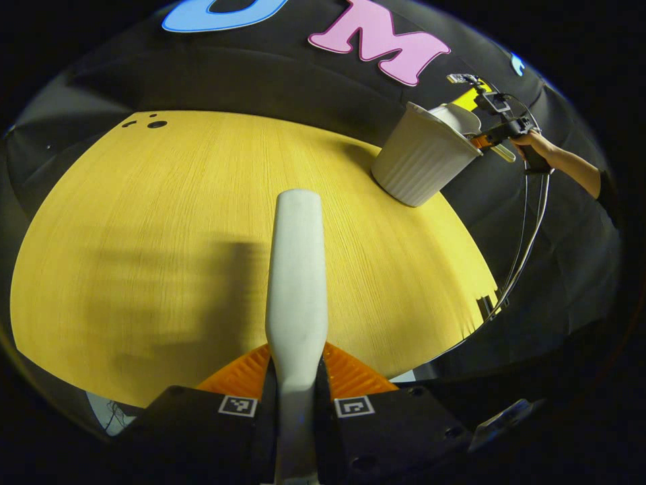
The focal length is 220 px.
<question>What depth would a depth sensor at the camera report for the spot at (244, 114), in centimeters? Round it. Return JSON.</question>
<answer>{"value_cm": 52}</answer>
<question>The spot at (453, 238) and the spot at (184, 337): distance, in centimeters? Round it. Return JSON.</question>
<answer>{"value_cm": 67}</answer>
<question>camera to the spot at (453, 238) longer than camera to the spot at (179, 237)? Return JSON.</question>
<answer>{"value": true}</answer>
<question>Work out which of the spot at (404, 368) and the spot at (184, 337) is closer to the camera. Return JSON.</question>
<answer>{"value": "spot at (184, 337)"}</answer>
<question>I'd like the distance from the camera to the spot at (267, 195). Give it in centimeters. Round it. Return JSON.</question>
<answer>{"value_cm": 34}</answer>
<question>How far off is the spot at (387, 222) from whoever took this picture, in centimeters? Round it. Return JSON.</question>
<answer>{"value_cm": 44}</answer>
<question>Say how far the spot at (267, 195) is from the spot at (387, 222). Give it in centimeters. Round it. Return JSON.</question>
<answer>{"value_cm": 25}</answer>
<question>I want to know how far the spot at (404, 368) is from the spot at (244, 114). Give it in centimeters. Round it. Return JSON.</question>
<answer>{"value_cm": 79}</answer>
